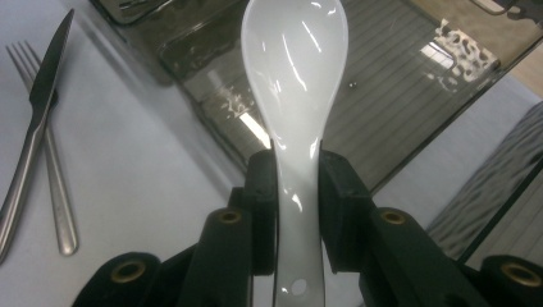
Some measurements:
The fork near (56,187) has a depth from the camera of 22 cm.
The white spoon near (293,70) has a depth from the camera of 9 cm.
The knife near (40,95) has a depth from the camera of 24 cm.
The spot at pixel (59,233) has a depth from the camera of 21 cm.
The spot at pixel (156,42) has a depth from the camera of 21 cm.
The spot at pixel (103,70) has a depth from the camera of 26 cm.
